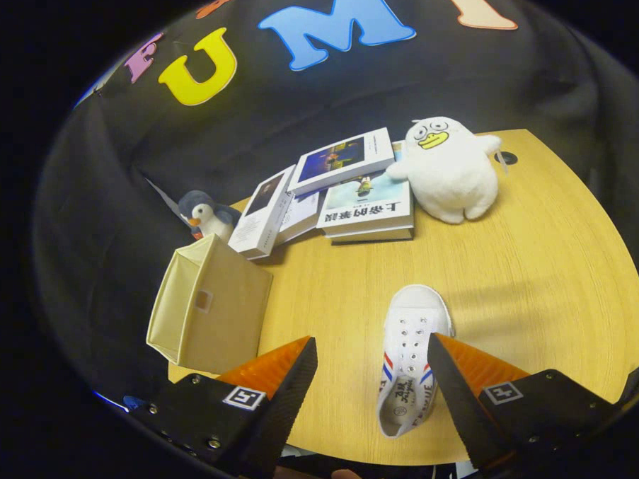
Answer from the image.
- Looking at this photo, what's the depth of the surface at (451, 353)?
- 9.7 cm
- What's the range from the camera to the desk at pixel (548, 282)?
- 20.0 cm
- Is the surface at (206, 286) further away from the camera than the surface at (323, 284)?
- No
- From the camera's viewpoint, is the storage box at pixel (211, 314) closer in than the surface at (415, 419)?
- No
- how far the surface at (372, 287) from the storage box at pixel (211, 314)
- 27.9 cm
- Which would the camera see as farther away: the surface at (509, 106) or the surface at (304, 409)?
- The surface at (509, 106)
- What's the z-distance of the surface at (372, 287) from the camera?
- 35.8 cm
